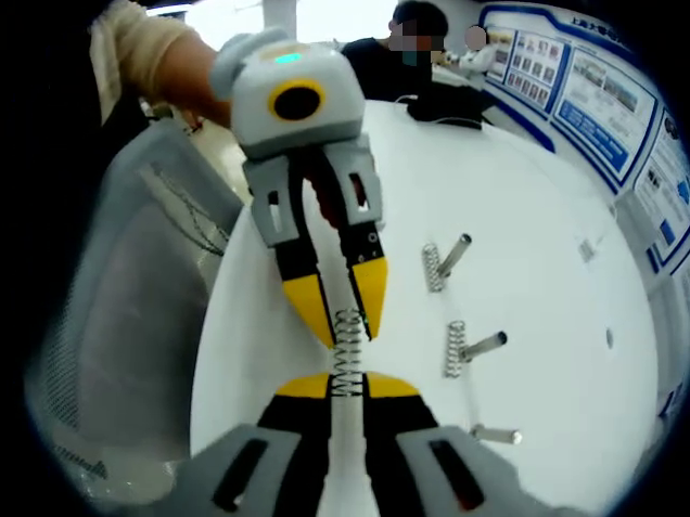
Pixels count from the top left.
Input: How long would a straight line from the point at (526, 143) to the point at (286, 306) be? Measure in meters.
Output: 0.870
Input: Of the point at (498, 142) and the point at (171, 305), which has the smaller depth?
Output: point at (171, 305)
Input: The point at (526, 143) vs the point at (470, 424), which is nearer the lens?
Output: point at (470, 424)
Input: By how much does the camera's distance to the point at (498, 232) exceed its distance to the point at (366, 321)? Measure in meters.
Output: 0.141
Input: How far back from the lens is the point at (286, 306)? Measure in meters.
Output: 0.203
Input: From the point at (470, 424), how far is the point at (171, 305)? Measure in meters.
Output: 0.309
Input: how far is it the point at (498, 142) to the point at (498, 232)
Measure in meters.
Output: 0.405
